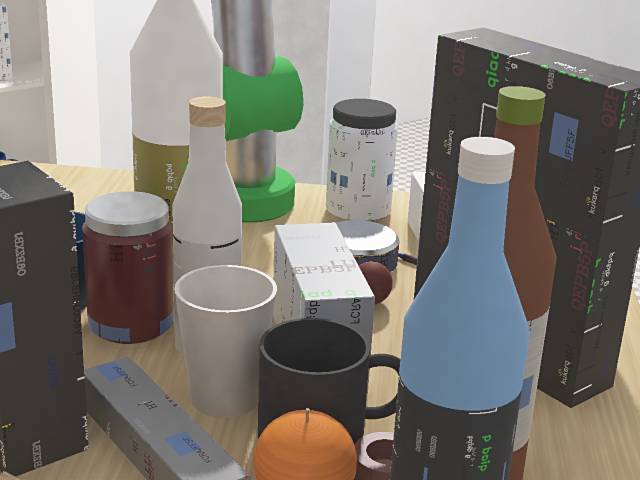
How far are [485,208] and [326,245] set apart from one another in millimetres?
370

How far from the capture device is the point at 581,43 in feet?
16.64

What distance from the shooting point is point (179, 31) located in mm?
958

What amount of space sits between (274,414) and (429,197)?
0.28 meters

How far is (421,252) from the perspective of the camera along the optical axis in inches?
39.08

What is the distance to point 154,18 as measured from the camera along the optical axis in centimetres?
96.4

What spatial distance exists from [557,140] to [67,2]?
133.6 cm

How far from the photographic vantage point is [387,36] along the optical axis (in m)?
4.26

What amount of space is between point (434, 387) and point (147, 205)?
0.41m

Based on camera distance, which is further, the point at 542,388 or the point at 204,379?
the point at 542,388

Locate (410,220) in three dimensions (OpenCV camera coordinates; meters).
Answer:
(0.106, -0.023, 1.221)

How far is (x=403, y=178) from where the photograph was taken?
12.774ft

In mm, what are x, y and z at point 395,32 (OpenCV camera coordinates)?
(310, -851, 4278)

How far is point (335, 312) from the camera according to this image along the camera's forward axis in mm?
855

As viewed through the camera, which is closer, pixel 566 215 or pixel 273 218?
pixel 566 215

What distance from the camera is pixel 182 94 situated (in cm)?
96.8

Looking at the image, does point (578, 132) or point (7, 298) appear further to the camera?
point (578, 132)
